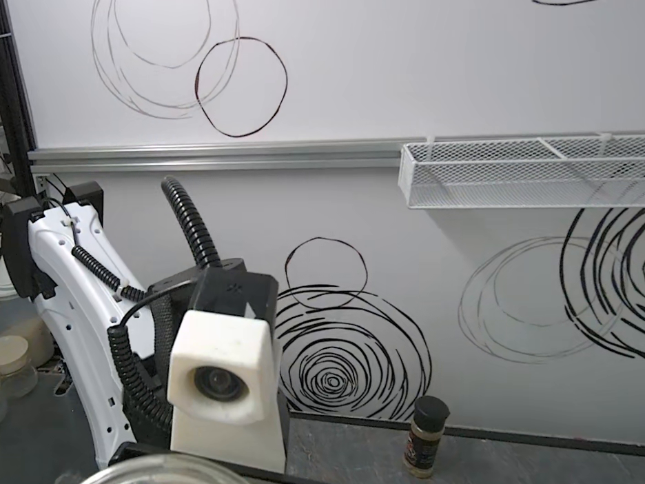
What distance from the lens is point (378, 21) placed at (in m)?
0.61

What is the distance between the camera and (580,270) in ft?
2.39

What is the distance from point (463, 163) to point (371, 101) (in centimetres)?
13.5

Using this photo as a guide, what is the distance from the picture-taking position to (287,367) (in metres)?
0.79

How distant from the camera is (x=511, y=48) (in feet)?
2.05

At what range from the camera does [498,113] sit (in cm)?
64.9

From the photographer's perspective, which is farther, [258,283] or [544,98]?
[544,98]

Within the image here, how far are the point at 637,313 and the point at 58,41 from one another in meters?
0.87

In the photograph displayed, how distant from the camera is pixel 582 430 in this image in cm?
81.8

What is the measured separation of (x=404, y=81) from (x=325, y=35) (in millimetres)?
110

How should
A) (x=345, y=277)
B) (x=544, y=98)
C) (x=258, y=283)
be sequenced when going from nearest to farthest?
1. (x=258, y=283)
2. (x=544, y=98)
3. (x=345, y=277)

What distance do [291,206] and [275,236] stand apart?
5.0 centimetres

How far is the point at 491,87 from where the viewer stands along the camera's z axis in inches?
25.10

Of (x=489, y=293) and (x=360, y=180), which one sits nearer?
(x=360, y=180)

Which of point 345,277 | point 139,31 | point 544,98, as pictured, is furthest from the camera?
point 345,277

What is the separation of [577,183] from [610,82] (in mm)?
118

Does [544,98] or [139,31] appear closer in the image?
[139,31]

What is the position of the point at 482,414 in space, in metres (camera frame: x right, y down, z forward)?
(0.246, 0.264, 0.813)

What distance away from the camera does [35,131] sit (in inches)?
24.89

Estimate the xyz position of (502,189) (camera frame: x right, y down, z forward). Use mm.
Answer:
(193, -51, 604)

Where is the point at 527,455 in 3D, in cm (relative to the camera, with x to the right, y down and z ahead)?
(27.7, 28.6, 72.3)

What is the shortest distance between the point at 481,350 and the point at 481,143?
0.30m

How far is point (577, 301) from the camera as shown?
0.74m
